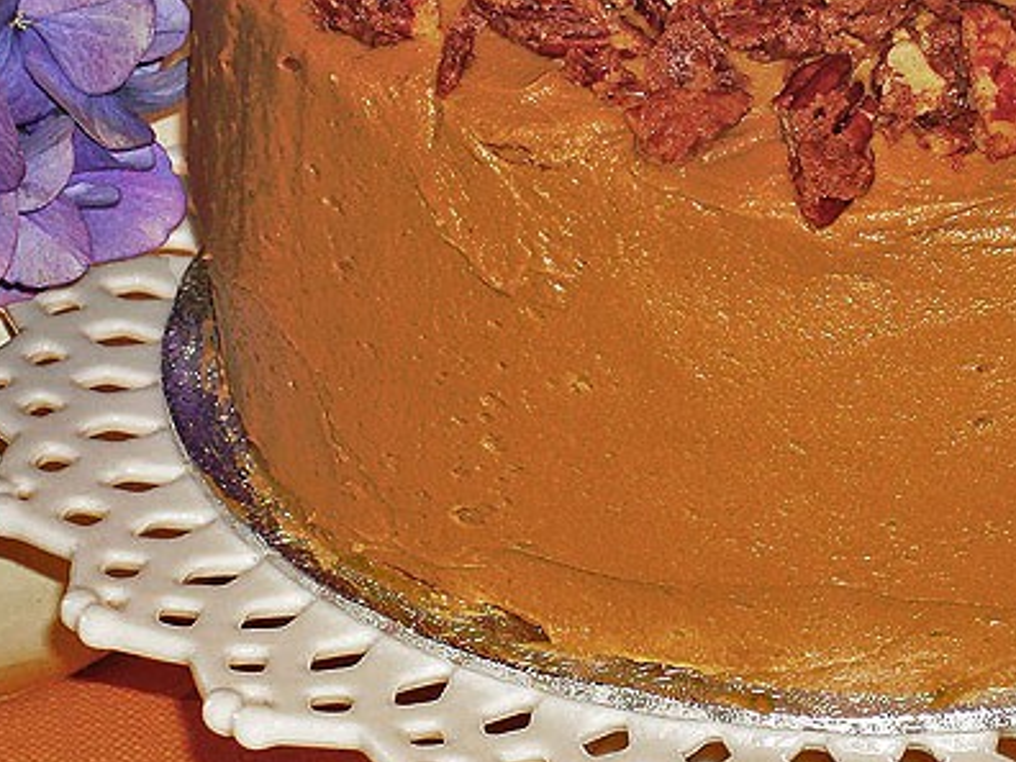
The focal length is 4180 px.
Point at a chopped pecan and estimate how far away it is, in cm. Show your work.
Location: (827, 137)
Opposite edges: (822, 55), (832, 221)
Apparent size = sqrt((832 - 822)**2 + (221 - 55)**2) = 166 px
Physical size ~ 2.7 cm
Depth = focal length * physical size / apparent size = 4180 * 2.7 / 166 = 68.0 cm
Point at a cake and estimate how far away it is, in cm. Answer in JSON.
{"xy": [891, 119], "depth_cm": 67.5}
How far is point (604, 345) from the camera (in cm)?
68.8
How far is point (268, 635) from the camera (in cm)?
72.7
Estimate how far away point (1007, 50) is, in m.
0.678
